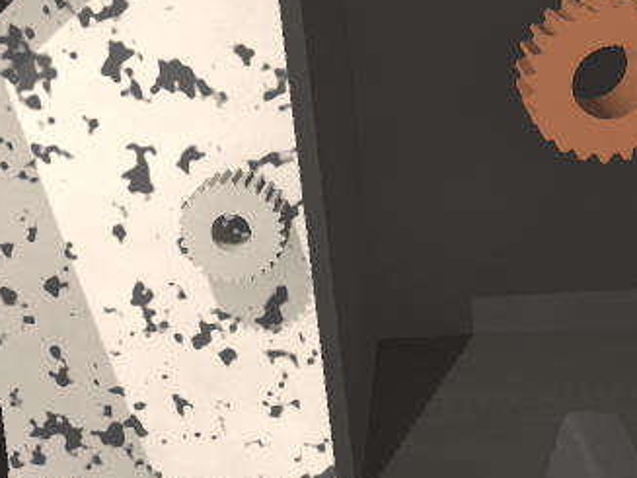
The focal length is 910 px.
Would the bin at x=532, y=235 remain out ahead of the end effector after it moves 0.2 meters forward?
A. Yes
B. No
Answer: B
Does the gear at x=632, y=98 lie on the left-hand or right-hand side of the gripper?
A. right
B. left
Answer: A
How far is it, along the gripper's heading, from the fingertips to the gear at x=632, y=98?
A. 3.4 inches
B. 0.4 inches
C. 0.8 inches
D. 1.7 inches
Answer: A
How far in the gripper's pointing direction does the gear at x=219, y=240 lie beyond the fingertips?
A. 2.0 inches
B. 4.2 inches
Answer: B
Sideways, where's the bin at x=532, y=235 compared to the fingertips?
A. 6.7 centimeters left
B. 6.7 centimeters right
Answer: B
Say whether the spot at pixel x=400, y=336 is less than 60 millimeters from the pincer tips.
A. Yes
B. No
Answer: B
